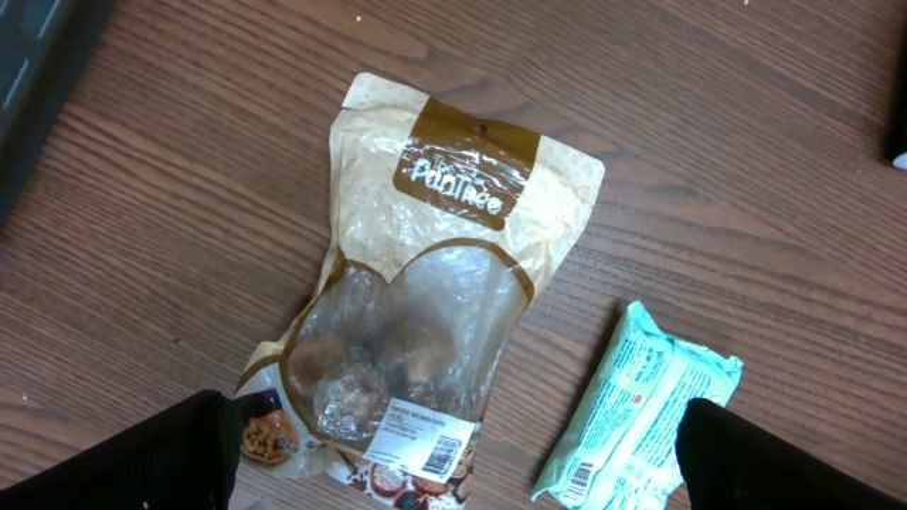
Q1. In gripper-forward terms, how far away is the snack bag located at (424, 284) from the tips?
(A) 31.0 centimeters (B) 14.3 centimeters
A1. B

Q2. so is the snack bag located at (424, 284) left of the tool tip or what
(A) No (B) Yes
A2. B

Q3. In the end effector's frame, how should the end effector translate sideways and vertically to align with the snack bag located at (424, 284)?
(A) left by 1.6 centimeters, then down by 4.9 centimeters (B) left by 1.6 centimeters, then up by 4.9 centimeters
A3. A

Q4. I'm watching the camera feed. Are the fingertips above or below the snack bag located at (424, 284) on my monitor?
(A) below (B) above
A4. A

